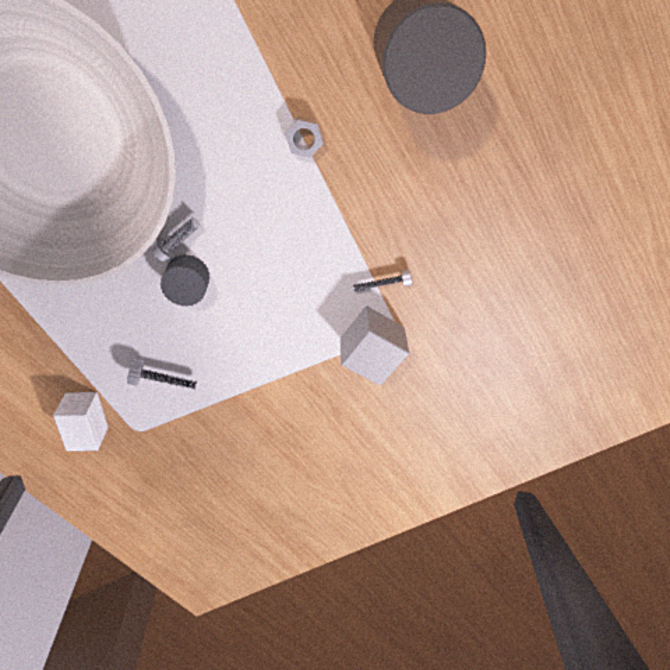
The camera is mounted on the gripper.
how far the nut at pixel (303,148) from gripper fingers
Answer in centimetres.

26.0 centimetres in a straight line.

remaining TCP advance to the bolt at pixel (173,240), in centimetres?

Around 25.4 centimetres forward.

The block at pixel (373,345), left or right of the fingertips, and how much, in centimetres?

Roughly 4.1 centimetres to the right for the block at pixel (373,345).

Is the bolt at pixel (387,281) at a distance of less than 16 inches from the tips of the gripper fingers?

Yes.

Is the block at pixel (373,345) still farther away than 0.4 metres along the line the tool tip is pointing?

No.

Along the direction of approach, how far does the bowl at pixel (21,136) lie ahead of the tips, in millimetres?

About 261 millimetres, forward only.

